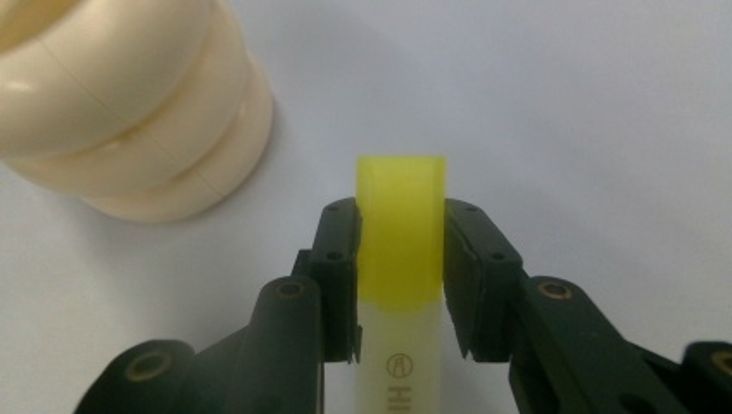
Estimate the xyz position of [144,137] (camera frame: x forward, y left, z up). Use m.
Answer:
(0.125, 0.074, 0.023)

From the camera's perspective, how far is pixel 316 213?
17.5 cm

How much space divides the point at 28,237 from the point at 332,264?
7.96 inches

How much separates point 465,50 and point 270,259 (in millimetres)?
144

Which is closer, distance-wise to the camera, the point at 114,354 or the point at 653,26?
the point at 114,354

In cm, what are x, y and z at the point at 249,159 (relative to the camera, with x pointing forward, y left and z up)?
(17.1, 5.3, 2.1)

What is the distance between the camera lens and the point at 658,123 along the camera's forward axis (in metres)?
0.169

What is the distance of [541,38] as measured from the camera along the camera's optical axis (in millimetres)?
192

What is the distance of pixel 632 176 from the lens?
16.3 cm

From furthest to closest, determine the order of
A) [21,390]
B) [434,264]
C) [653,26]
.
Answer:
[653,26] → [21,390] → [434,264]

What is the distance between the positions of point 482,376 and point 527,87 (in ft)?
0.444

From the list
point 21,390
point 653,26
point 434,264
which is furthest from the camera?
point 653,26

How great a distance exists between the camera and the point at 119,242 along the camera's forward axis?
182mm

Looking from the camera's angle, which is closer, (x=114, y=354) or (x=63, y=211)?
(x=114, y=354)

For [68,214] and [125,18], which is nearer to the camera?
[125,18]

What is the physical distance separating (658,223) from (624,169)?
0.086ft

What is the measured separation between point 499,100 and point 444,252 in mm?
119

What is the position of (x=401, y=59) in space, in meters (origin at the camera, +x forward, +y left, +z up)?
(0.198, -0.019, 0.078)

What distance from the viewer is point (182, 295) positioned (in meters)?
0.169

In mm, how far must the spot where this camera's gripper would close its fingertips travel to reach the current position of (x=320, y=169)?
80

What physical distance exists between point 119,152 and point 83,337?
0.099 metres

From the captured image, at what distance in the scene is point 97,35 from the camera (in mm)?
98

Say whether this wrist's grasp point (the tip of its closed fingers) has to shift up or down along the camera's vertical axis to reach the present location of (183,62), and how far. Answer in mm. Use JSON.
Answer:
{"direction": "up", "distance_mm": 51}

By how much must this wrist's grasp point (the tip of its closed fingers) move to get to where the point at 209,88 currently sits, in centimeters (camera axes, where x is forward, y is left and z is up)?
(2.0, 6.4, 4.8)

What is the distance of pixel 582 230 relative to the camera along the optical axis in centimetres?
15.8

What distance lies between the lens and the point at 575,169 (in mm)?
167

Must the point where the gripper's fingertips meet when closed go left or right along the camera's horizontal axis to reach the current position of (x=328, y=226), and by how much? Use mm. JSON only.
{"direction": "left", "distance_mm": 17}
